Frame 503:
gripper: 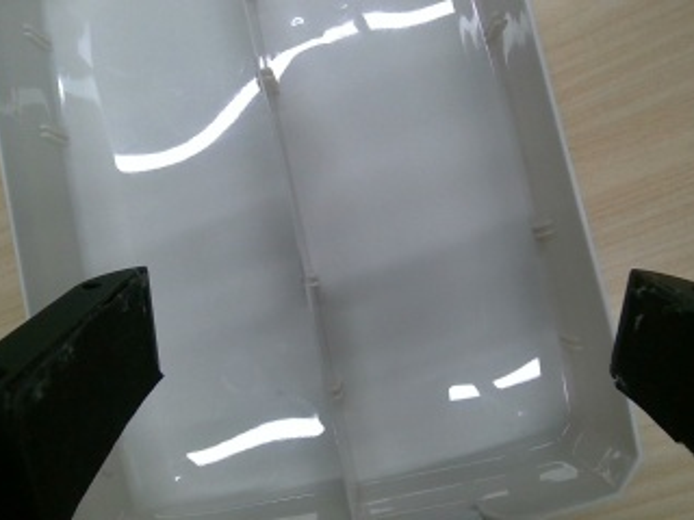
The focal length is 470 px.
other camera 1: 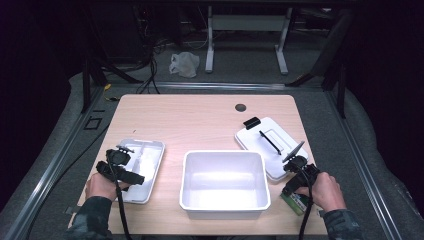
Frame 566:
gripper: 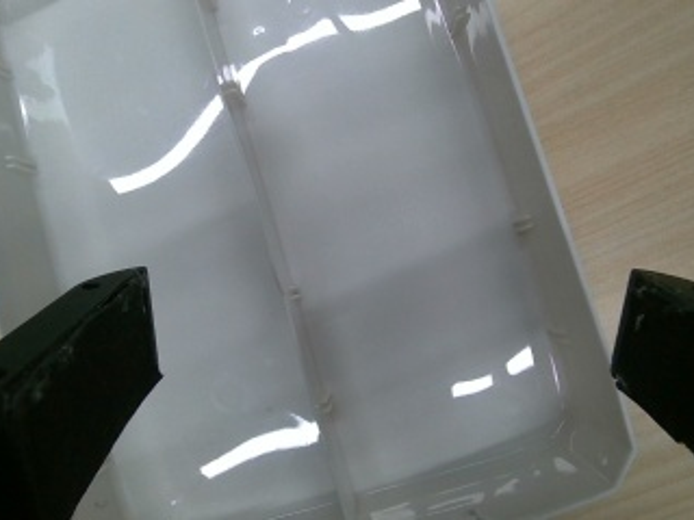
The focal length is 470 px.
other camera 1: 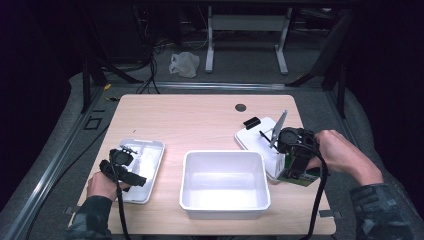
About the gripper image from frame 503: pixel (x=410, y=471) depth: 164 mm
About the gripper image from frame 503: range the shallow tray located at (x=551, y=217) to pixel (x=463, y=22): 78 mm
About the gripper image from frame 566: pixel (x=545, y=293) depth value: 162 mm
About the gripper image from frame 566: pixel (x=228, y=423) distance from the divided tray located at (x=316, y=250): 69 mm
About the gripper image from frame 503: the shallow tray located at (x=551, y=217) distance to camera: 166 mm
